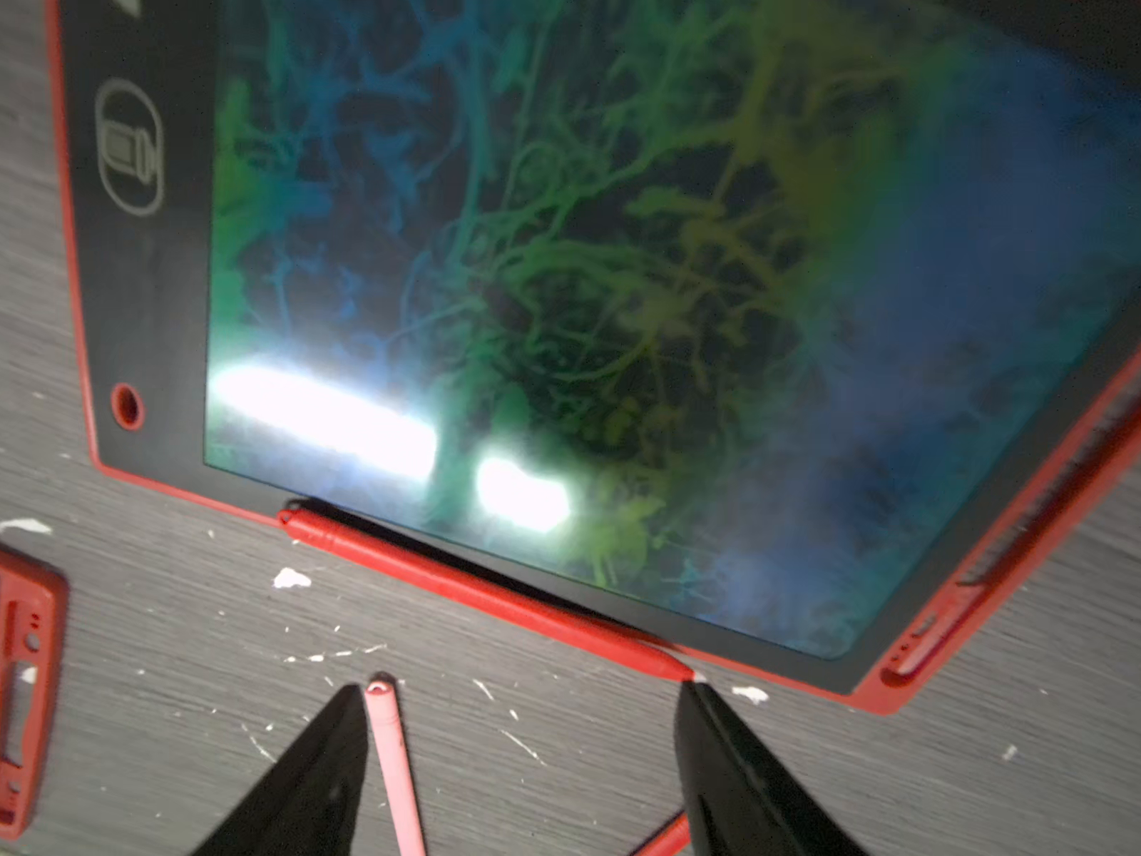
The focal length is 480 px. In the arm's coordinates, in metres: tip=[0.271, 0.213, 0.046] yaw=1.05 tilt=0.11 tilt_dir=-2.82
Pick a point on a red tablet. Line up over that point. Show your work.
Red tablet: at (697, 319)
Spot straight below the gripper: (555, 586)
Offset right in the picture ≈ 0.028 m
Offset up in the picture ≈ 0.066 m
Picture right, in the arm's axes = (cos(yaw), sin(yaw)) = (cos(1.05), sin(1.05)) = (0.498, 0.867)
Picture up, in the arm's axes = (-sin(yaw), cos(yaw)) = (-0.867, 0.498)
Move = offset right × picture right + offset up × picture up = 0.028 × (0.498, 0.867) + 0.066 × (-0.867, 0.498) = (-0.043, 0.057) m
Goal = tip + move = (0.271, 0.213) + (-0.043, 0.057) = (0.228, 0.270) m
Distance to move = √((-0.043)² + 0.057²) = 0.071 m
Lined up already (within 0.02 m)? 0.071 ≥ 0.02, so no
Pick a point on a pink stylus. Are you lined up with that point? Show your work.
Pink stylus: at (383, 711)
Spot straight below the gripper: (555, 586)
Offset right in the picture ≈ -0.052 m
Offset up in the picture ≈ -0.048 m
Picture right, in the arm's axes = (cos(yaw), sin(yaw)) = (cos(1.05), sin(1.05)) = (0.498, 0.867)
Picture up, in the arm's axes = (-sin(yaw), cos(yaw)) = (-0.867, 0.498)
Move = offset right × picture right + offset up × picture up = -0.052 × (0.498, 0.867) + (-0.048) × (-0.867, 0.498) = (0.016, -0.069) m
Goal = tip + move = (0.271, 0.213) + (0.016, -0.069) = (0.287, 0.144) m
Distance to move = √(0.016² + (-0.069)²) = 0.071 m
Lined up (within 0.02 m)? 0.071 ≥ 0.02, so no
